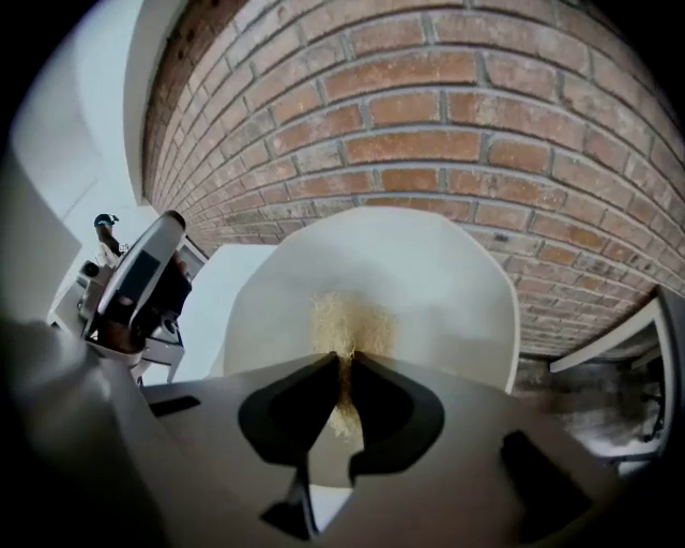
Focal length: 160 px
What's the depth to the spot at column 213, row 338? 33.3 cm
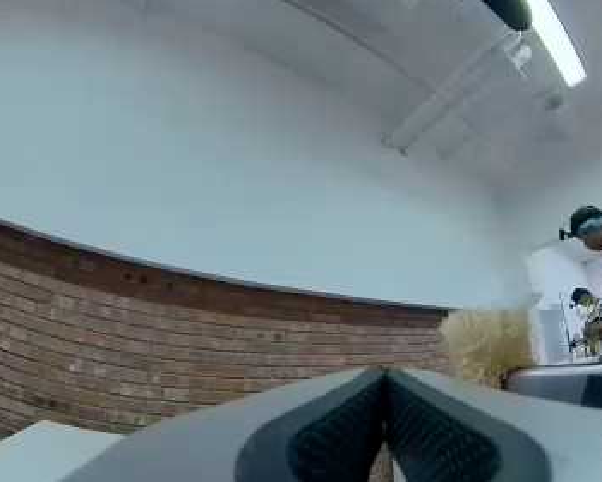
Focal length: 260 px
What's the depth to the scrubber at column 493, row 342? 10.2 cm
